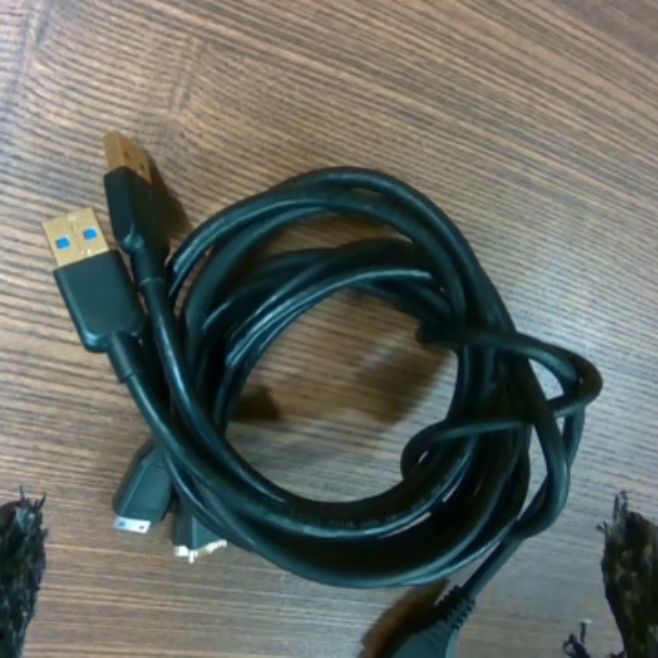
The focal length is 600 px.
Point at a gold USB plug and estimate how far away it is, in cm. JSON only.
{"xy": [74, 234], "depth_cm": 13.1}
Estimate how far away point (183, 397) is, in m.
0.132
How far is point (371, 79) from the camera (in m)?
0.167
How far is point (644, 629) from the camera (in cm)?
8.6
